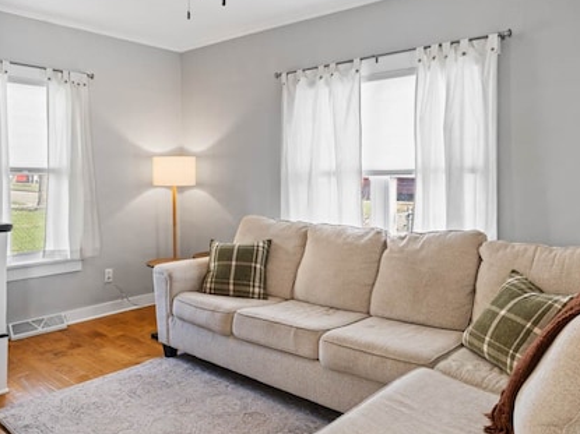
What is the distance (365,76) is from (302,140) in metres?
0.72

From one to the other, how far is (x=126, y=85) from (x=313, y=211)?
2.24 m

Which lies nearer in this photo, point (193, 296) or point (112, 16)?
point (193, 296)

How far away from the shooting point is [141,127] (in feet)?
15.7

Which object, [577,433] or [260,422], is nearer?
[577,433]

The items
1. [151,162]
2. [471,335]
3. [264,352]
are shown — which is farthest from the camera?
[151,162]

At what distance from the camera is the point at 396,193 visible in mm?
3775

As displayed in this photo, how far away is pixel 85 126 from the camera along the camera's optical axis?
4.29 metres

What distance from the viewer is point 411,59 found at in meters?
3.56

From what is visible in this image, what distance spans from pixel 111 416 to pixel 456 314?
193cm

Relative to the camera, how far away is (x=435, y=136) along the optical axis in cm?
344

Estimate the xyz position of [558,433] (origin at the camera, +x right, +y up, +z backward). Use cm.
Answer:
(66, -54, -133)

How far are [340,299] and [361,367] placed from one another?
0.73 metres

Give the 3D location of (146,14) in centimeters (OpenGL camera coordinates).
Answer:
(-121, 170, -399)

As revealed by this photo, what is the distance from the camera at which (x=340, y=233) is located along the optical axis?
3413mm

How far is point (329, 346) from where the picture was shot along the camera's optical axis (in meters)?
2.60

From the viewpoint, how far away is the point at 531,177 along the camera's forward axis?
3.16 meters

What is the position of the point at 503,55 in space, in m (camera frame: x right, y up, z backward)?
(1.35, 1.03, -3.20)

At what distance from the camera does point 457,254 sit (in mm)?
2865

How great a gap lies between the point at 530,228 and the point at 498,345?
1.22m

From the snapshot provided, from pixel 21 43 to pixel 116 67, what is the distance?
2.92ft

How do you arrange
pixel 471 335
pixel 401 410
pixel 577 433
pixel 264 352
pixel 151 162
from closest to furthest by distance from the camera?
pixel 577 433
pixel 401 410
pixel 471 335
pixel 264 352
pixel 151 162
